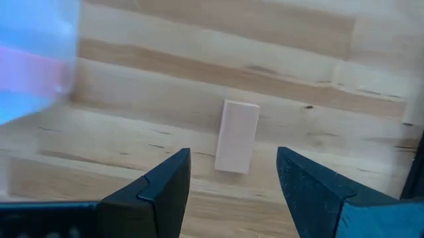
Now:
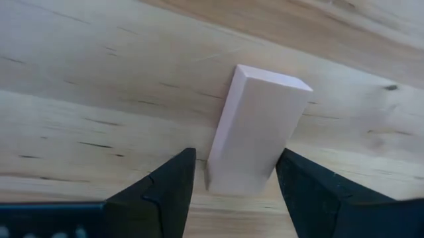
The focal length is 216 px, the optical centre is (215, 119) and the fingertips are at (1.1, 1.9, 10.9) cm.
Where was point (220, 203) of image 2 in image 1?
[226, 190]
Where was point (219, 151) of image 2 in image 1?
[220, 149]
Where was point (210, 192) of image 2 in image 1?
[217, 177]
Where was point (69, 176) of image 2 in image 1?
[140, 165]
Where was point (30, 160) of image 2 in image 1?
[124, 156]
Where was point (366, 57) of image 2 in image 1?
[287, 92]
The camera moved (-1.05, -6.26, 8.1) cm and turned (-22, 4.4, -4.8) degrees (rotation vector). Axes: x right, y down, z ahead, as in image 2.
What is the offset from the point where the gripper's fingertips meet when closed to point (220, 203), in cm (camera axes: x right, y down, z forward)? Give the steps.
Same point in image 1: (226, 190)
Lens distortion: small
Without the rotation = (226, 190) rotated by (22, -4.4, 4.8) degrees = (207, 105)
Parallax in y = 105 - 203 = -98 px
Pixels from centre = 105 - 119 = -14 px
Depth = (focal length · move down - pixels from centre · move ahead) / parallax = (216 · (-6.26) - (-14) · 8.1) / (-98) = (-1352.16 - (-113.4)) / (-98) = -1238.76 / (-98) = 12.6 cm
Right of the camera = (x - centre x) · depth / focal length = (220 - 215) · 12.6 / 216 = 0.3 cm
Down from the camera = (y - centre y) · depth / focal length = (203 - 119) · 12.6 / 216 = 4.9 cm
Offset = (right, down, depth) - fingertips = (0.3, 4.9, 12.6) - (1.1, 1.9, 10.9) = (-0.8, 3.0, 1.7) cm
Between the fingers? no
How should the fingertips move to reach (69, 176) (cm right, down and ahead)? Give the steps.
Same point in image 1: (140, 165)
Lens distortion: small
Without the rotation = (140, 165) rotated by (22, -4.4, 4.8) degrees = (121, 74)
Parallax in y = 74 - 176 = -102 px
Pixels from centre = 74 - 119 = -45 px
Depth = (focal length · move down - pixels from centre · move ahead) / parallax = (216 · (-6.26) - (-45) · 8.1) / (-102) = (-1352.16 - (-364.5)) / (-102) = -987.66 / (-102) = 9.7 cm
Right of the camera = (x - centre x) · depth / focal length = (69 - 215) · 9.7 / 216 = -6.6 cm
Down from the camera = (y - centre y) · depth / focal length = (176 - 119) · 9.7 / 216 = 2.6 cm
Offset = (right, down, depth) - fingertips = (-6.6, 2.6, 9.7) - (1.1, 1.9, 10.9) = (-7.7, 0.7, -1.2) cm
Between the fingers? no
